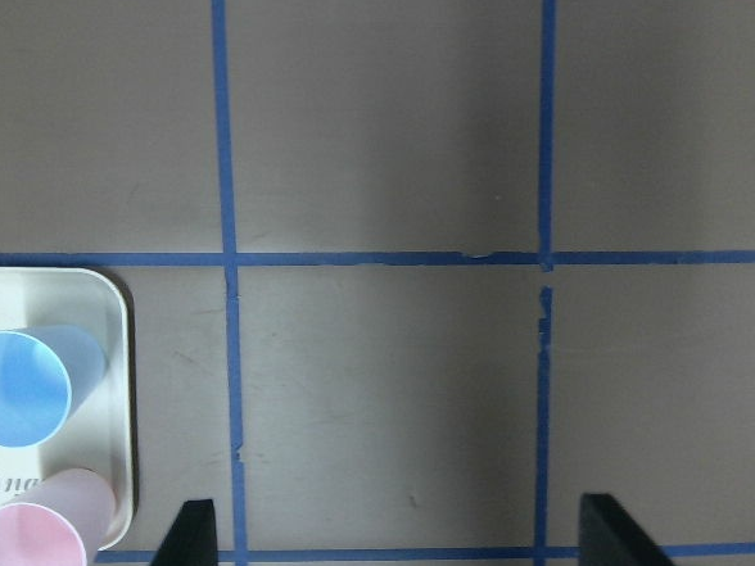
Does the cup at (17, 383) lie on the left-hand or right-hand side of the gripper? Tell me briefly. Answer: Left!
Would the cup at (17, 383) remain out ahead of the end effector after it moves 10 centimeters forward? True or false? Answer: True.
